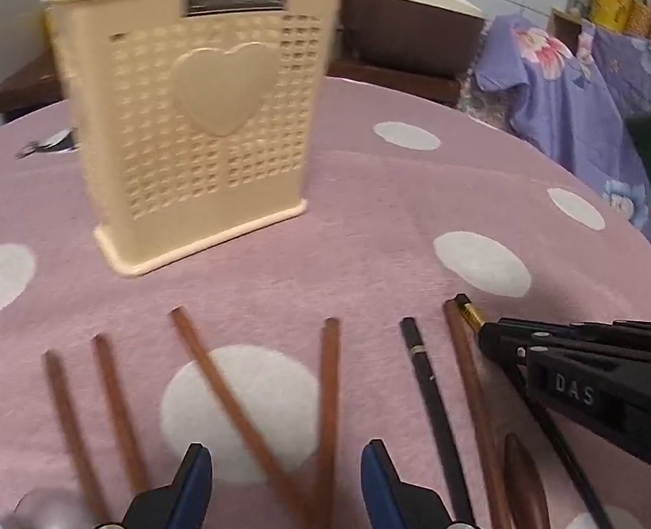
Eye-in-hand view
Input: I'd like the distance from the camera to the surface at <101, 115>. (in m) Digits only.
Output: 0.158
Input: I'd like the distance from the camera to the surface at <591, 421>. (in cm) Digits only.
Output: 11.5
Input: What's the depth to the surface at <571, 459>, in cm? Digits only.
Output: 17.5
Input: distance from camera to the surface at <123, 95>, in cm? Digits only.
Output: 15.9
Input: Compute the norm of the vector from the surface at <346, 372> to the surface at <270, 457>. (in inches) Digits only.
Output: 2.2
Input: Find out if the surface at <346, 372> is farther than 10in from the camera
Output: no
